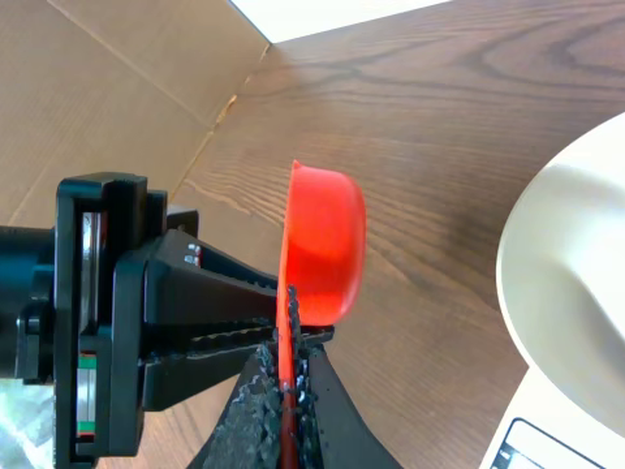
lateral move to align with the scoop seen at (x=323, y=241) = Right: 1.7 centimetres.
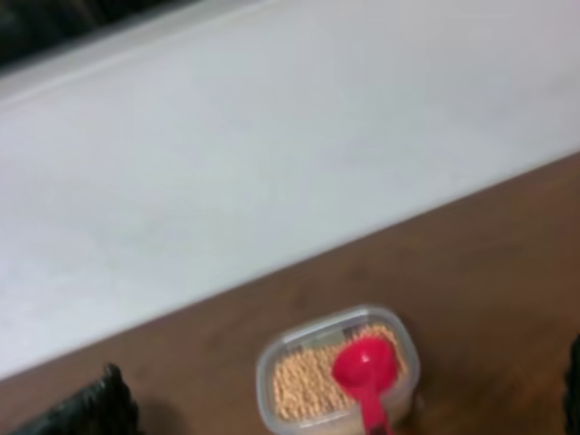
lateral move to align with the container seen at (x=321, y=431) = Left: 1.3 centimetres.
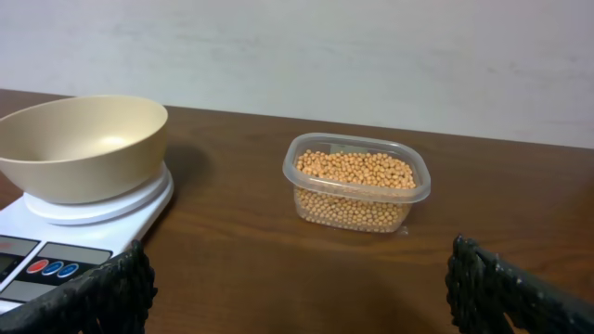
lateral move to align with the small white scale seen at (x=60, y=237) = Left: 23.0 centimetres.
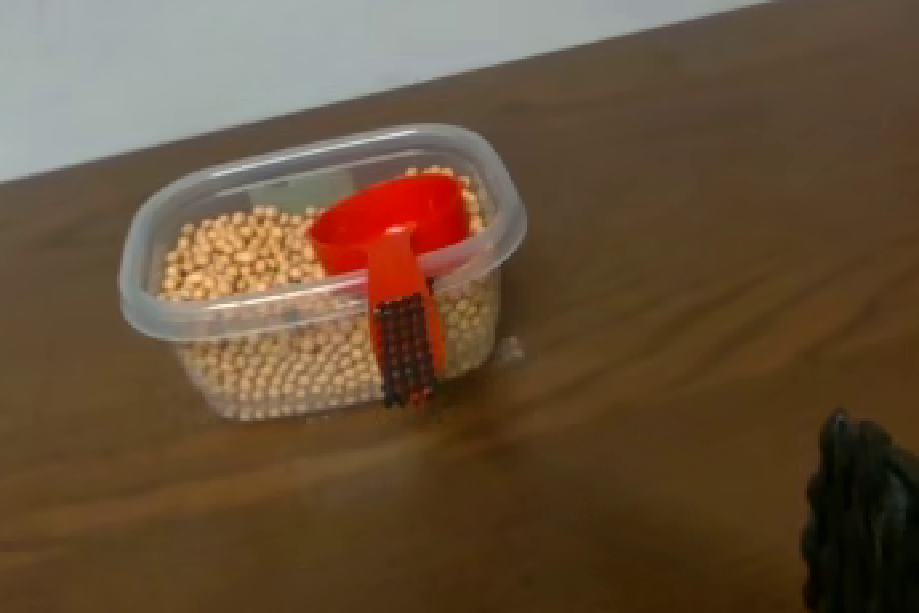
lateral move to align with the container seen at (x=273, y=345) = Left: 3.5 centimetres.
